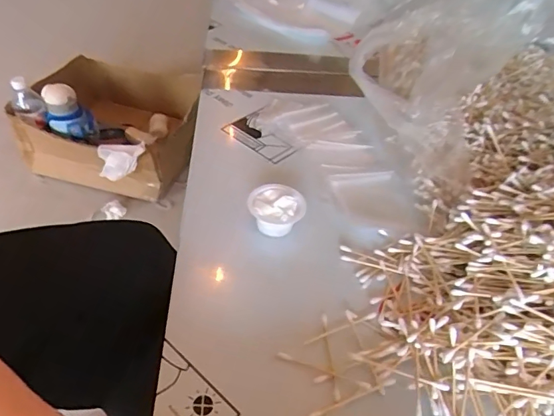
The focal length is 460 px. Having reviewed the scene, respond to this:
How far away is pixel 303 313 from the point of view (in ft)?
1.245

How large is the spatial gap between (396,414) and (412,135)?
29.3 centimetres

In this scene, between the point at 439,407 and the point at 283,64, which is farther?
the point at 283,64

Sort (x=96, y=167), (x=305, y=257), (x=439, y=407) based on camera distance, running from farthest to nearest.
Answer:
(x=96, y=167) > (x=305, y=257) > (x=439, y=407)

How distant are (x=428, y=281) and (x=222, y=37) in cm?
54.0

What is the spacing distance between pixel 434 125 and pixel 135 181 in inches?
30.47

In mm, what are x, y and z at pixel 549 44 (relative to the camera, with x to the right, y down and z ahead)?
(442, -264, 738)

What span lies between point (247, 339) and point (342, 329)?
0.077m

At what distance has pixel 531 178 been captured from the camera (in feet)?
1.428

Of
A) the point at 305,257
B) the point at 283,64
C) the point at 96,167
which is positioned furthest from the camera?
the point at 96,167

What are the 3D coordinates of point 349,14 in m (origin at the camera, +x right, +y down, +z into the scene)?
(0.128, -0.344, 0.808)

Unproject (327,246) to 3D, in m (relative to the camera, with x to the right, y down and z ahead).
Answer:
(0.049, 0.037, 0.435)

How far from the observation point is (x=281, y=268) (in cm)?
41.7

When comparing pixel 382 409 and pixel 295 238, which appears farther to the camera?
pixel 295 238

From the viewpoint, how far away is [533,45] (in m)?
0.737

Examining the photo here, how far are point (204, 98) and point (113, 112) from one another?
87.7 cm

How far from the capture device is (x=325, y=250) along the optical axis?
43.2cm

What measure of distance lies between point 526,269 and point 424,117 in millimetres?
193

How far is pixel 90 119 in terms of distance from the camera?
1084 millimetres

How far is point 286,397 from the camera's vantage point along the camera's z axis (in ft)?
1.074

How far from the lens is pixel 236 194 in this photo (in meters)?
0.473

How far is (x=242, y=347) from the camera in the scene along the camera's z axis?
354 millimetres

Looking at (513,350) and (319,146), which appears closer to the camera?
(513,350)
